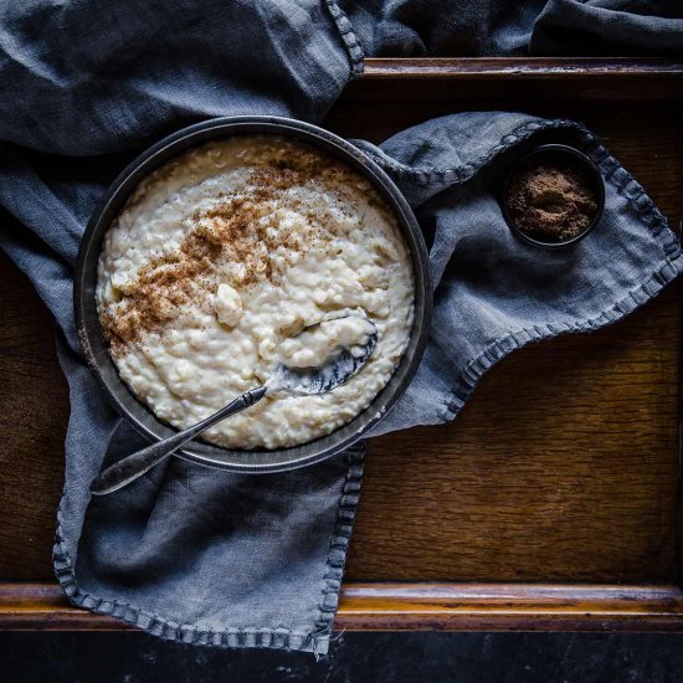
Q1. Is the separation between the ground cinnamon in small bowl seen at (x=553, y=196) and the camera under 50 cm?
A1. no

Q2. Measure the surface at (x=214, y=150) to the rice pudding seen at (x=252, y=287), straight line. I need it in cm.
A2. 7.9 cm

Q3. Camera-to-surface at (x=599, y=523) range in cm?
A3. 78.8 cm

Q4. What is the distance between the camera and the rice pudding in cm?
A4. 70.0 cm

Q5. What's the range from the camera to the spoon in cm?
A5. 68.1 cm

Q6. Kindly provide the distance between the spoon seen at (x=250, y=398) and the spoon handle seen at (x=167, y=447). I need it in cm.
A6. 5.0 cm

